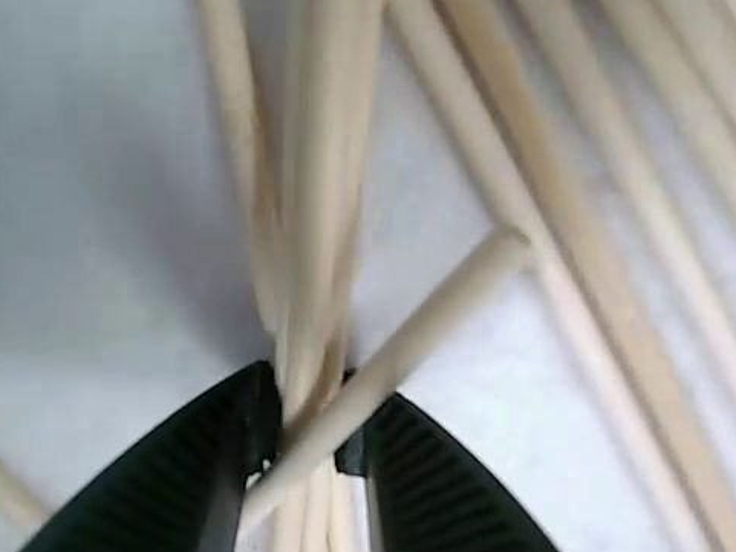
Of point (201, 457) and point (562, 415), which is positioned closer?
point (201, 457)

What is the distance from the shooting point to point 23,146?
0.337ft

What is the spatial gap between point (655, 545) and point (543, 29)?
10.3 centimetres

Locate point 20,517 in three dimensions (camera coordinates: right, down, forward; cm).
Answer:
(-6.9, 4.8, 13.3)

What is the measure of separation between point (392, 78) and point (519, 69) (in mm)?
18

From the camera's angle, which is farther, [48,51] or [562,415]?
[562,415]

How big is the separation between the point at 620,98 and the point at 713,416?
0.201 feet

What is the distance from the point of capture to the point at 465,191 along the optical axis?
11.2 centimetres

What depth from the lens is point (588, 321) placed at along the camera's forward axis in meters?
0.12

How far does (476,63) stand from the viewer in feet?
0.34

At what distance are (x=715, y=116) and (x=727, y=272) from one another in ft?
0.09

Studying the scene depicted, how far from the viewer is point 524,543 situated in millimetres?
90

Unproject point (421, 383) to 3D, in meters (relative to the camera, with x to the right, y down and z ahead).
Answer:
(0.010, 0.019, 0.125)

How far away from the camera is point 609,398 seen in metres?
0.12

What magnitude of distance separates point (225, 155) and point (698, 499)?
108 mm

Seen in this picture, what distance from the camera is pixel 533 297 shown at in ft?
0.39

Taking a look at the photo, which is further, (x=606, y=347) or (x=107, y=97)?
(x=606, y=347)

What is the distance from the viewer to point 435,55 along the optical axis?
10.1 cm

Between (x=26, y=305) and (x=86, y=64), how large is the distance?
0.04 m

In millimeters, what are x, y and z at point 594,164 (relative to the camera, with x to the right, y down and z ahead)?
(34, -17, 108)

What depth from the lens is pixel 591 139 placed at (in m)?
0.11
